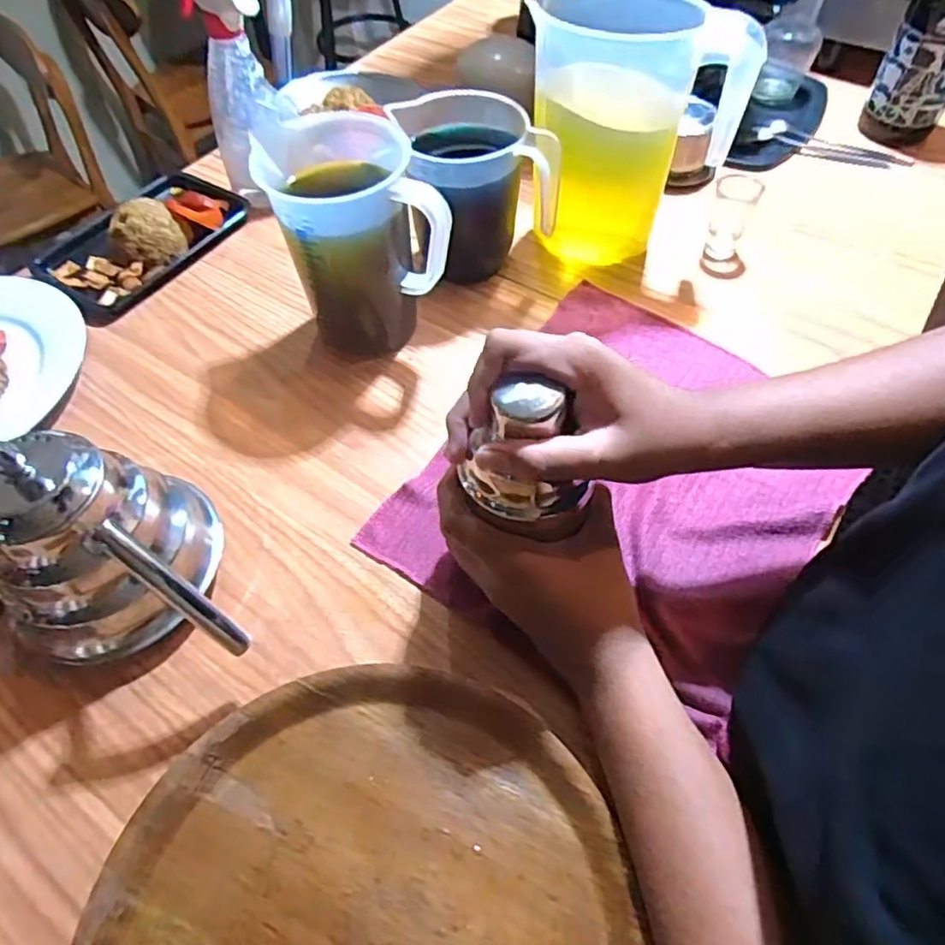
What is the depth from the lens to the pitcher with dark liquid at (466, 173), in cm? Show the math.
Opposite edges: (427, 93), (493, 276)
Real size parallel to the image plane ≈ 18.4 cm
Size in pixels = √((493 − 427)² + (276 − 93)²) = 195 px
Focal length ≈ 630 px
Distance from the camera = focal length × real size ÷ size in pixels = 630 × 18.4 ÷ 195 = 59.4 cm
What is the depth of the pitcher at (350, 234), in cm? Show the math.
Opposite edges: (293, 117), (398, 350)
Real size parallel to the image plane ≈ 21.6 cm
Size in pixels = √((398 − 293)² + (350 − 117)²) = 256 px
Distance from the camera = focal length × real size ÷ size in pixels = 630 × 21.6 ÷ 256 = 53.2 cm
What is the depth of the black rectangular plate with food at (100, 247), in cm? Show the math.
Opposite edges: (75, 304), (230, 190)
Real size parallel to the image plane ≈ 20.3 cm
Size in pixels = √((230 − 75)² + (304 − 190)²) = 192 px
Distance from the camera = focal length × real size ÷ size in pixels = 630 × 20.3 ÷ 192 = 66.6 cm
